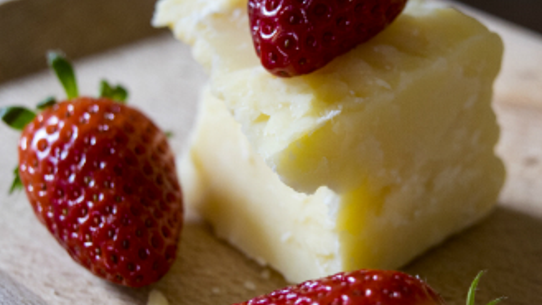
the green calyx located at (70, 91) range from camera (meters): 0.27
